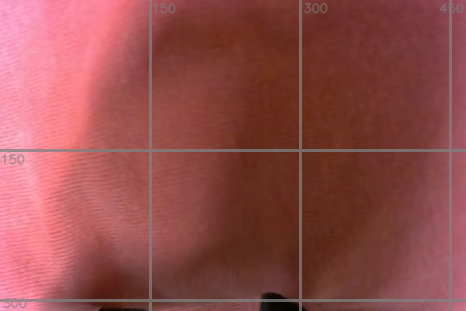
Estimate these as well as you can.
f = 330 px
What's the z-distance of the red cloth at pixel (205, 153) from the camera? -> about 0.077 meters
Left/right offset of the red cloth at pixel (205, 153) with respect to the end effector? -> right 0.001 meters
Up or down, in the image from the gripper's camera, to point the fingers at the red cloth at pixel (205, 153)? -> up
